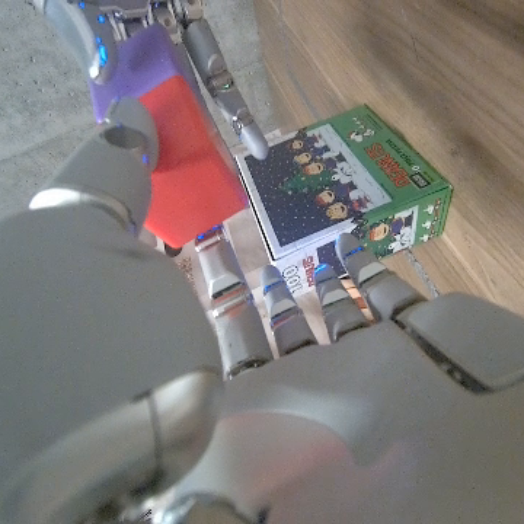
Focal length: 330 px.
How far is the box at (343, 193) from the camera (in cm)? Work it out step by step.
Physical size ≈ 14.9 cm
Edge pixels: (260, 226), (426, 162)
Size in the image = √((426 − 260)² + (226 − 162)²) = 178 px
Depth = focal length × physical size / size in the image = 330 × 14.9 / 178 = 27.6 cm
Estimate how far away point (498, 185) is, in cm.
21.1
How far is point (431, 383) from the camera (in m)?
0.060
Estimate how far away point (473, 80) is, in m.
0.201
